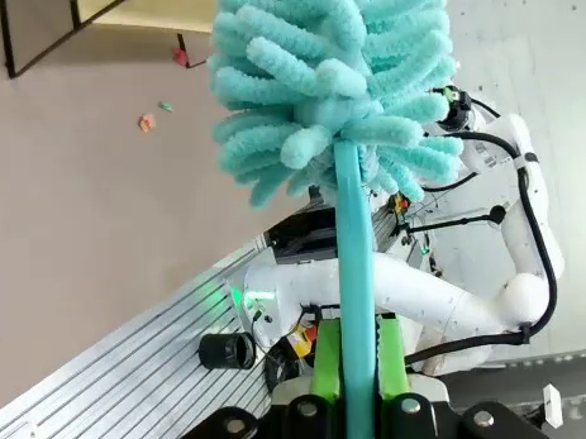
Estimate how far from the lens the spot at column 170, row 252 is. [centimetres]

73.5 cm, roughly.

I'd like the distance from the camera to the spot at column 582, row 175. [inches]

Estimated at 120.4 in.

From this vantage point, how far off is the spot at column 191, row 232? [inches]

Depth: 31.4 in.

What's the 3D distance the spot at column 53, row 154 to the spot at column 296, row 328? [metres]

0.829 m or so.

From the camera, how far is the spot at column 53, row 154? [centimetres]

About 55.4 cm.

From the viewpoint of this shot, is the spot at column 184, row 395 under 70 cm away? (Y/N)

N

